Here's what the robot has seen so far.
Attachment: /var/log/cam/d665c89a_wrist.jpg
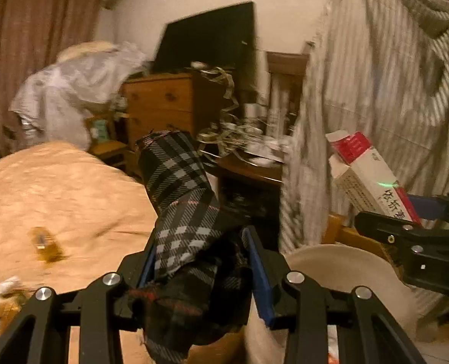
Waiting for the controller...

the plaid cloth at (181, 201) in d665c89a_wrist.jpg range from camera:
10.4 cm
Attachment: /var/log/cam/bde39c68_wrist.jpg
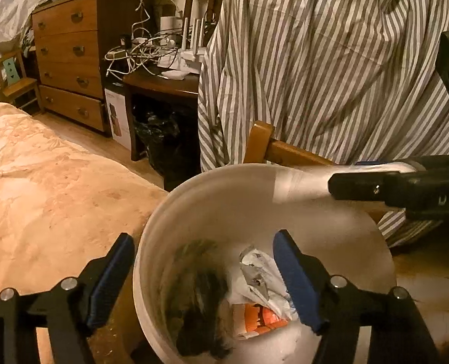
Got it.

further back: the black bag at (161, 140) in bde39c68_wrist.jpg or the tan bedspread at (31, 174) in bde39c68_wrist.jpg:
the black bag
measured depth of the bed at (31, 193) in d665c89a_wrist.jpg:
56.2 cm
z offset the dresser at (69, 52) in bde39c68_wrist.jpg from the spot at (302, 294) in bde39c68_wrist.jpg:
82.4 cm
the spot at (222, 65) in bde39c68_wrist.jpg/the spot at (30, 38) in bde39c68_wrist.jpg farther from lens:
the spot at (30, 38) in bde39c68_wrist.jpg
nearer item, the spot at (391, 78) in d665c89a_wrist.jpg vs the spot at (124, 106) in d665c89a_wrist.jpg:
the spot at (391, 78) in d665c89a_wrist.jpg
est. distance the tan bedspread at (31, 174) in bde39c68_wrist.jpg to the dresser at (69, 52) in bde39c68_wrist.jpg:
111.7 cm
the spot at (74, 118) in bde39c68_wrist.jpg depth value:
119.3 cm
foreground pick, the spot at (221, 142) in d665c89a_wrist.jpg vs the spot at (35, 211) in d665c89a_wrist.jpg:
the spot at (35, 211) in d665c89a_wrist.jpg
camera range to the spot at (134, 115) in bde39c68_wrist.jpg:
90.2 cm
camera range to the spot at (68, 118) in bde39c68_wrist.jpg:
127.5 cm
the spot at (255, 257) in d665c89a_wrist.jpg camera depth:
9.3 cm
